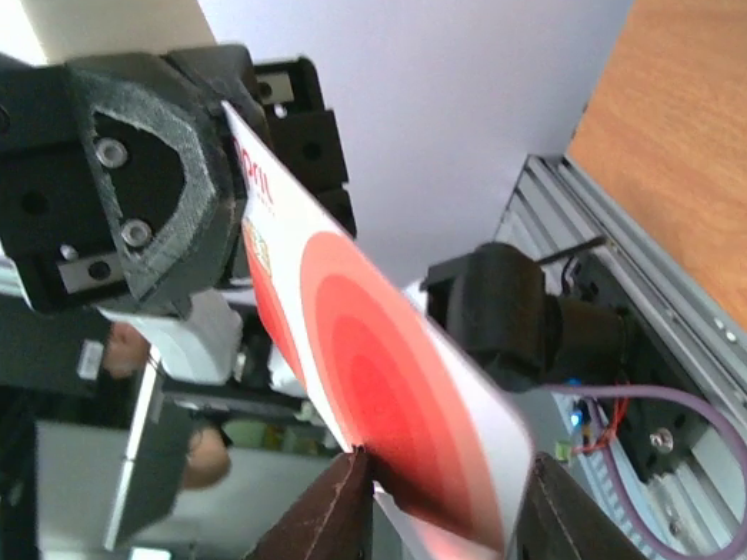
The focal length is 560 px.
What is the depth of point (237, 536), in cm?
314.6
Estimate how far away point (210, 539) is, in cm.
312.0
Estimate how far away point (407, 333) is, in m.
0.079
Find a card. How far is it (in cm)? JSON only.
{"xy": [394, 390], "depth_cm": 8.7}
